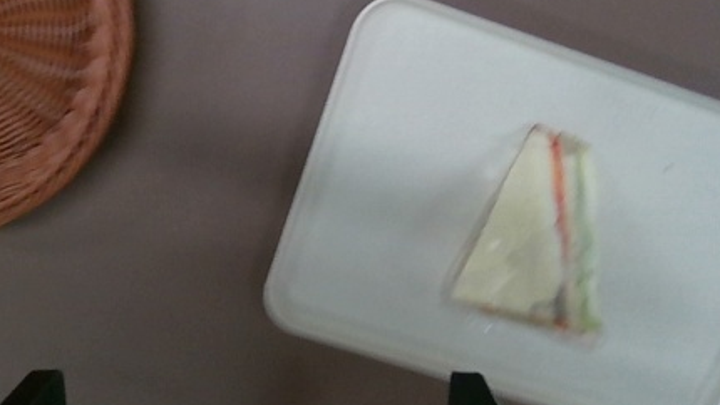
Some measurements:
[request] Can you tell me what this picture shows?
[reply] A wedge-shaped sandwich lies on a white tray, with part of a woven basket off to the side.
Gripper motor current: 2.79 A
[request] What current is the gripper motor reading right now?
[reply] The gripper motor current reads 2.79 A.
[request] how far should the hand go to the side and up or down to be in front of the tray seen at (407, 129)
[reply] Needs 8.4 centimetres right and 3.0 centimetres up to point at the tray seen at (407, 129).
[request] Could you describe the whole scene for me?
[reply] A white tray with rounded corners sits on a plain brownish-grey surface, holding a triangular sandwich with red and green layers showing. Part of a reddish-brown woven basket is visible at the upper left. Two dark tips, likely the gripper's fingers, poke in at the bottom edge.
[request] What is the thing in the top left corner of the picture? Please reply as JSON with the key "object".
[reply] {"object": "wicker basket"}
